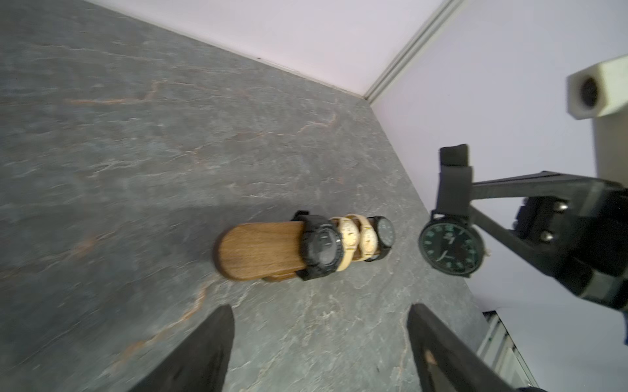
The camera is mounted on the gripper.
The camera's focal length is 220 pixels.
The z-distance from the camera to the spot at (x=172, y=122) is thirty-one centimetres.
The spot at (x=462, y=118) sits sixty-one centimetres from the camera.
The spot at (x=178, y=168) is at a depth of twenty-nine centimetres.
